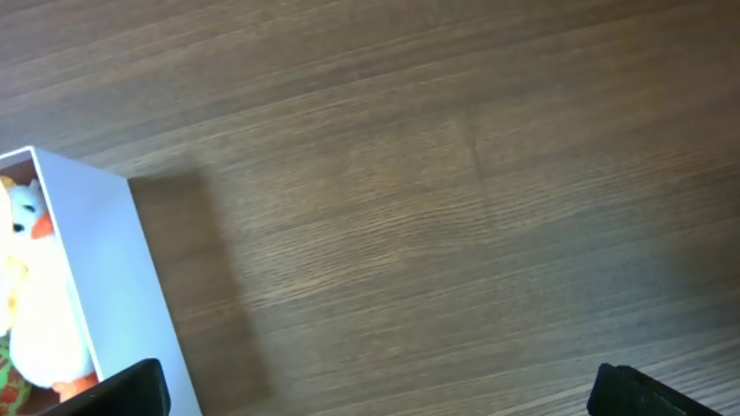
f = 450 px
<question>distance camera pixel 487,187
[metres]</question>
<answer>Around 0.337 m</answer>
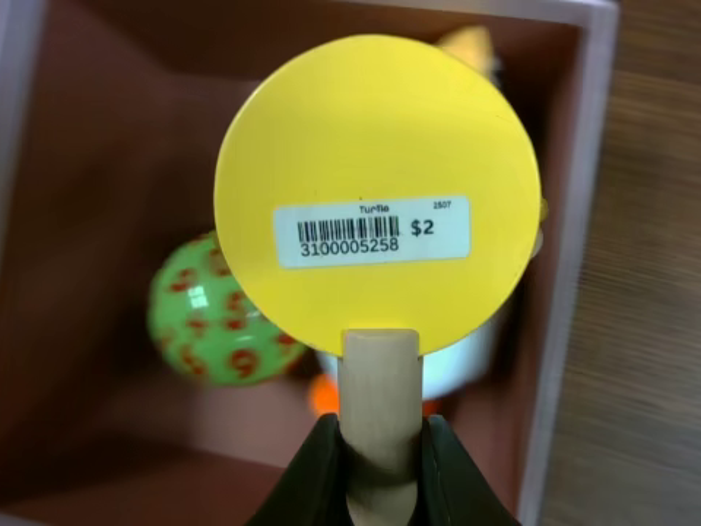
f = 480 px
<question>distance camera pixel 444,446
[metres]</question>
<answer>Around 0.075 m</answer>
